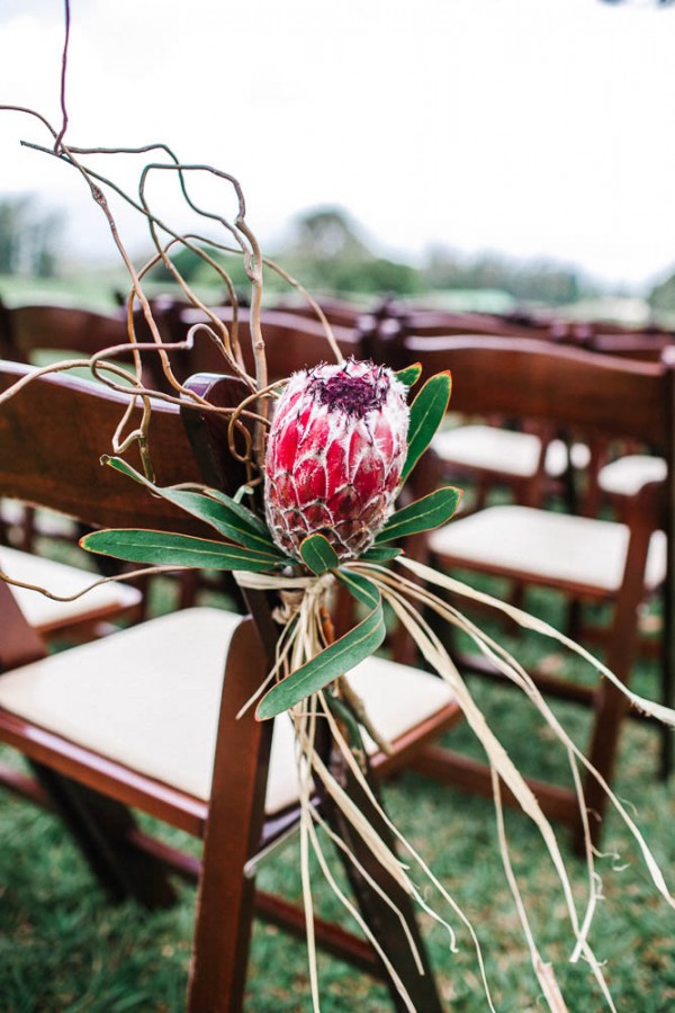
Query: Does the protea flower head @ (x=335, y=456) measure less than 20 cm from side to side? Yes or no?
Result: yes
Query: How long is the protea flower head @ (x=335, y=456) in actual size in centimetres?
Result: 12.9 cm
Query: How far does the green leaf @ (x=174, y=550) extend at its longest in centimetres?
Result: 12.5 cm
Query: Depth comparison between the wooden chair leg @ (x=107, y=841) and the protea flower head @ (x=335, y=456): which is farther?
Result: the wooden chair leg
